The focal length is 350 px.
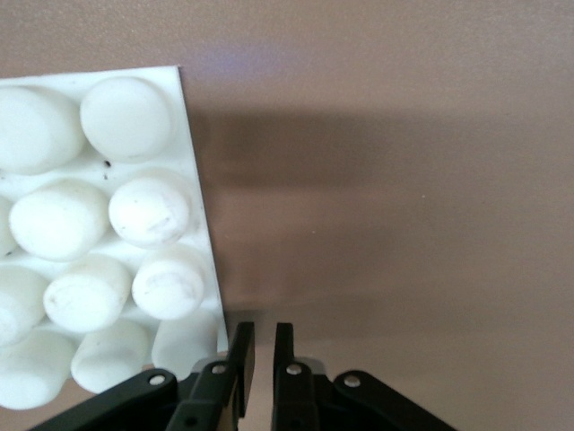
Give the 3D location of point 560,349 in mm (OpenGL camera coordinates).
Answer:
(165, -81, -210)

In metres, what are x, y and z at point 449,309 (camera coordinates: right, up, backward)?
(0.086, -0.049, -0.184)

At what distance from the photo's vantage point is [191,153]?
0.130 meters

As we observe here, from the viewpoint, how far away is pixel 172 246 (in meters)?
0.136

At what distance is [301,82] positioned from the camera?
0.132 meters

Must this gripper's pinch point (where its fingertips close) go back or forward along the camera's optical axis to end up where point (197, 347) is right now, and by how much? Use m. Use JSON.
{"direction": "back", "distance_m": 0.026}

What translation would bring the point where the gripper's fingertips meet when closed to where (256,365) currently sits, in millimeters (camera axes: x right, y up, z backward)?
(-6, -16, -12)

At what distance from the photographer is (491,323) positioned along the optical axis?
193 mm

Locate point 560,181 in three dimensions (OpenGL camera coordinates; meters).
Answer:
(0.132, 0.017, -0.168)

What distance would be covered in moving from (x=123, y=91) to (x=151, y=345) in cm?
10.4

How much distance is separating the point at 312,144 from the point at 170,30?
0.065 meters

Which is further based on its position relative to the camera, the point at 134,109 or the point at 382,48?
the point at 382,48

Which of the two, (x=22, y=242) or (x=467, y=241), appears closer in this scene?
(x=22, y=242)

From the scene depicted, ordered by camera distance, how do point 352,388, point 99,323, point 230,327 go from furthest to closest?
point 230,327 → point 99,323 → point 352,388

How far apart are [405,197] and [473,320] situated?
0.088 meters

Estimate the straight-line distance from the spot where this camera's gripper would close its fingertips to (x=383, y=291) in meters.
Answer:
0.063

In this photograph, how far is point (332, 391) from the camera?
0.111 meters

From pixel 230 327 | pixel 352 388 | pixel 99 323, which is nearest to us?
pixel 352 388

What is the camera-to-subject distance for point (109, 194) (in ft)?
0.427

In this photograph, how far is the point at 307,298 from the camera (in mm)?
167

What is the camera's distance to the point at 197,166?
0.137m

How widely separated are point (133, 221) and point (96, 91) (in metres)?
0.044

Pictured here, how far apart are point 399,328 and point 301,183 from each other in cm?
9.7

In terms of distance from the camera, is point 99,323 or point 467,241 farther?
point 467,241

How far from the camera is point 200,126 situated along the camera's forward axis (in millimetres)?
132

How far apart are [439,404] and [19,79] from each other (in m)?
0.261

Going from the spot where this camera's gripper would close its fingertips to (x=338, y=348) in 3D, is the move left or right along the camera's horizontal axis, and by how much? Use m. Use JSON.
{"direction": "right", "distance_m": 0.037}
